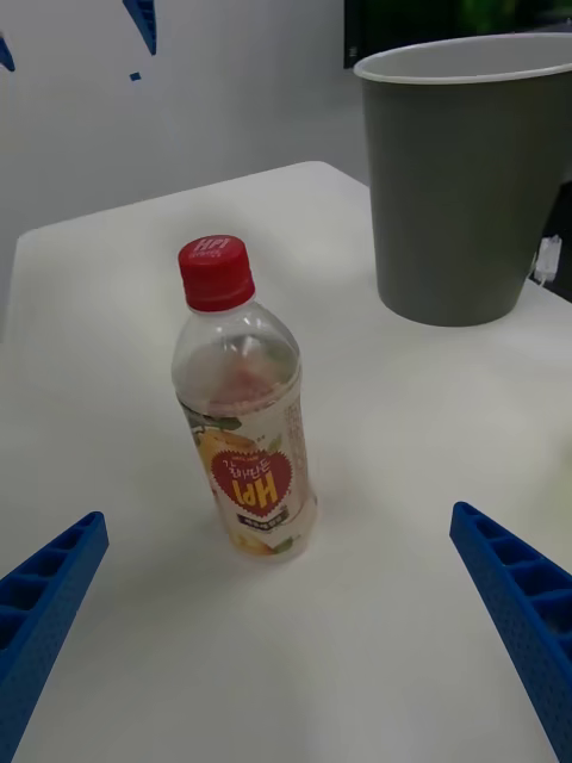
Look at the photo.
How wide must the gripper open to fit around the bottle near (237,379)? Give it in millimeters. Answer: Maybe 59 mm.
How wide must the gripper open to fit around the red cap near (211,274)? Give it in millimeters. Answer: Maybe 29 mm.
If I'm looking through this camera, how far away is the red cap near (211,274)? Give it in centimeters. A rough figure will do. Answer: Looks like 19 cm.
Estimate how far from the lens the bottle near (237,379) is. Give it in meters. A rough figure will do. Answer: 0.22 m or so.
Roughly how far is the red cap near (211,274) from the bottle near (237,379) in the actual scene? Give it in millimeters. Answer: Somewhere around 49 mm.
